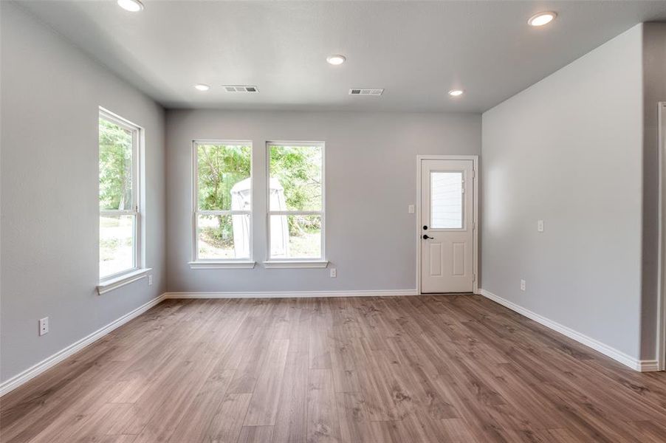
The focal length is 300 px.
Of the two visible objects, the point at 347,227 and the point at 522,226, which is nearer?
the point at 522,226

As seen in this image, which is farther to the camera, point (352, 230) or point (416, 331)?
point (352, 230)

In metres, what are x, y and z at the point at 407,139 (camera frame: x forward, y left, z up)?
(4.37, -1.09, 1.20)

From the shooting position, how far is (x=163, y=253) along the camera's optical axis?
416cm

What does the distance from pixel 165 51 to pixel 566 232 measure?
415 centimetres

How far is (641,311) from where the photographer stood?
7.54ft

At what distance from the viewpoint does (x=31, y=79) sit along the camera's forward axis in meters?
2.19

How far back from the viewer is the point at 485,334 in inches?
118

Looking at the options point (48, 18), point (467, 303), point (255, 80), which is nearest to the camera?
point (48, 18)

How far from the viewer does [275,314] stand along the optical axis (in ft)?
11.8

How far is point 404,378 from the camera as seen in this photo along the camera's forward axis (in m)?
2.19

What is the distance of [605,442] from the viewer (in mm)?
1571

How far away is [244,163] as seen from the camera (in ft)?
14.1

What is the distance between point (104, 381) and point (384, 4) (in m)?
3.33

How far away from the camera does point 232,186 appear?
14.1 feet

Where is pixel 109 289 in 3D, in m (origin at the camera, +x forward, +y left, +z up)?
(3.01, 2.25, -0.68)

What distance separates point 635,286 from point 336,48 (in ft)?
10.1

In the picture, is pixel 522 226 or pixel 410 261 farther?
pixel 410 261

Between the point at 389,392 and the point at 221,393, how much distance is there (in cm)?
114

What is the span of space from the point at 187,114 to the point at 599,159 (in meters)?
4.75

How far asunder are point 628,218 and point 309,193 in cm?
338

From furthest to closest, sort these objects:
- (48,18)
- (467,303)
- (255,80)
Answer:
(467,303)
(255,80)
(48,18)

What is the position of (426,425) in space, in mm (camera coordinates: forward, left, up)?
(1702, -533, -1165)
